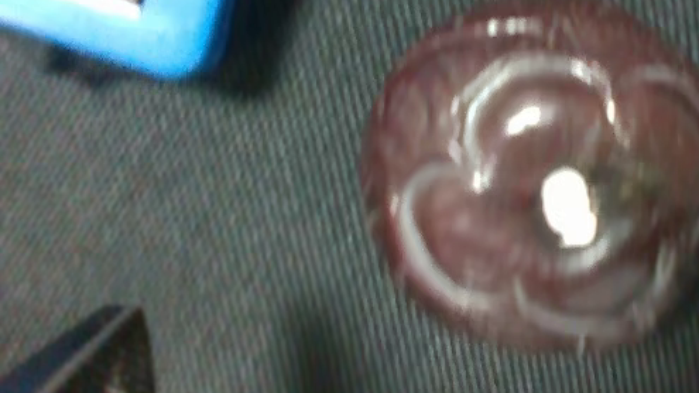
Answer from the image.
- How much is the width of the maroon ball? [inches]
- ~2.1 inches
